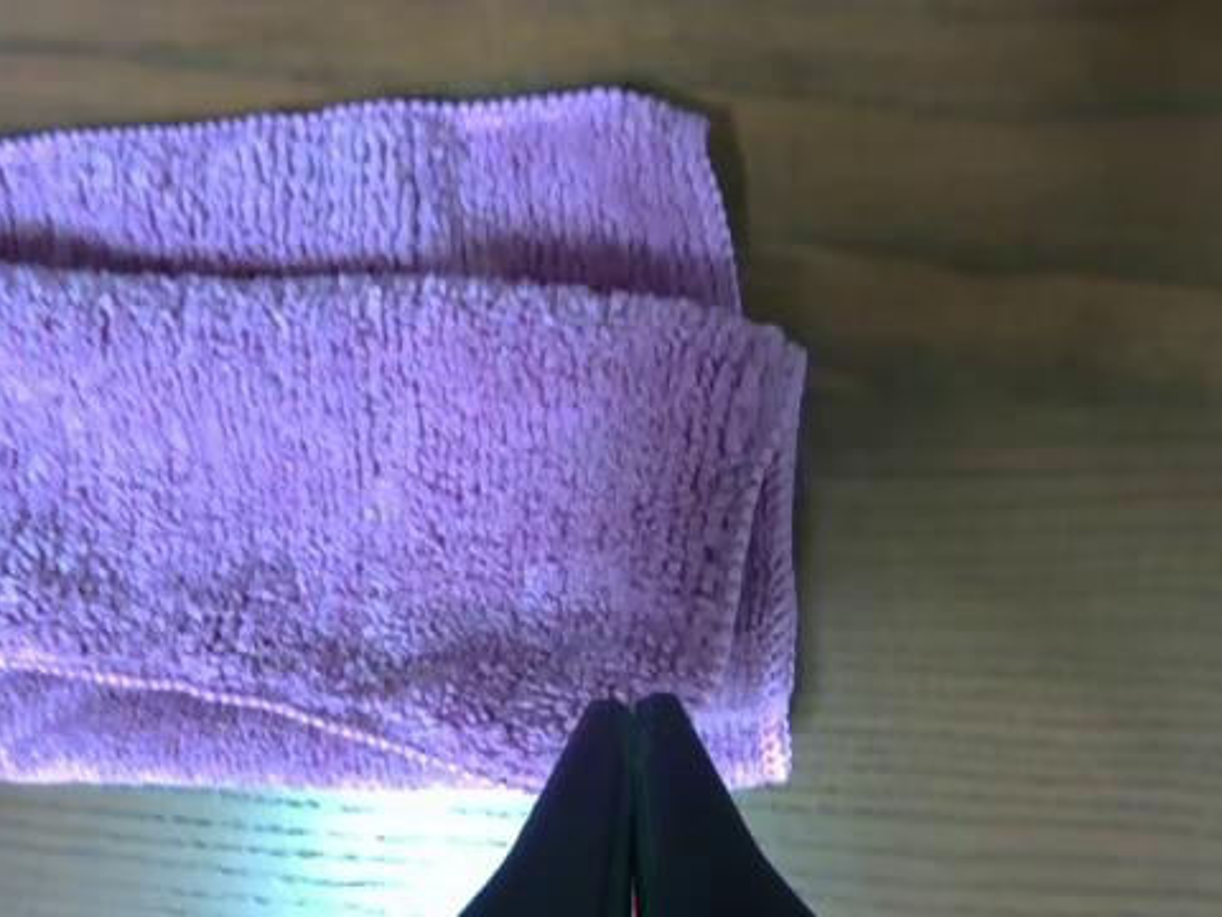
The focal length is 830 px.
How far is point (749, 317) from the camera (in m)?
0.147
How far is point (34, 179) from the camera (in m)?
0.153
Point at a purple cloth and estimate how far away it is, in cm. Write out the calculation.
Position in the image: (309, 393)
Endpoints: (309, 115), (309, 785)
Size in pixels = 785 - 115 = 670 px
Physical size ≈ 12.0 cm
Distance from the camera = focal length · physical size / size in pixels = 830 · 12.0 / 670 = 14.9 cm
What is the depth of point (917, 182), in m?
0.143
